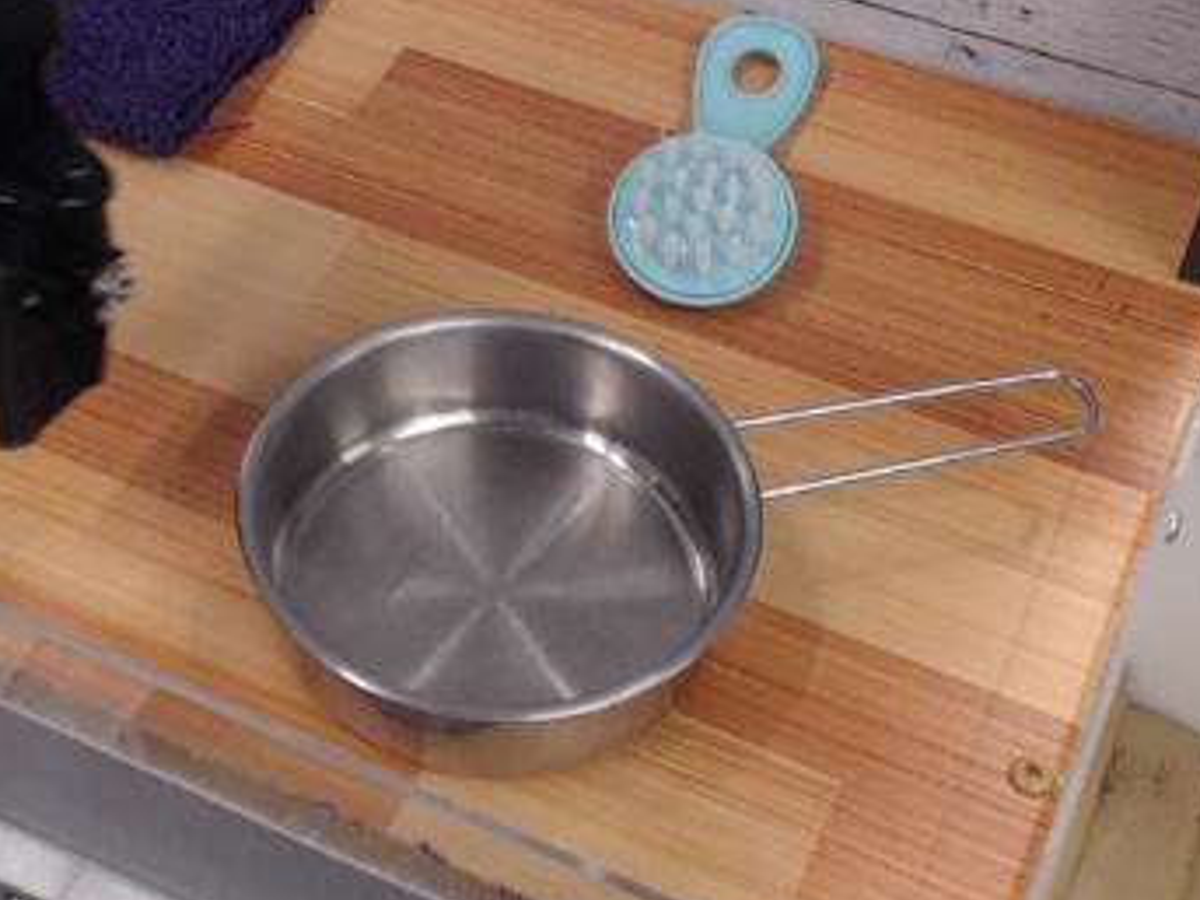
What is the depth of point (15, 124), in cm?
38.0
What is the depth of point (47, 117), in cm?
38.1
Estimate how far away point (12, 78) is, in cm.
39.0
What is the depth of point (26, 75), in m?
0.391
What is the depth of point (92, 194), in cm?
36.4
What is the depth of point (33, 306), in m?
0.379
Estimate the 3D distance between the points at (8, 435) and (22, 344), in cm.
3.1
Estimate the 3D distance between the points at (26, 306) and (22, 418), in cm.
3.1
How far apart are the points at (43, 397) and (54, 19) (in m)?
0.071
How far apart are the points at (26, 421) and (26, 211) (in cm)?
4.5
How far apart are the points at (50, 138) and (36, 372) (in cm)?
4.4
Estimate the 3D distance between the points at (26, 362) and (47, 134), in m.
0.042
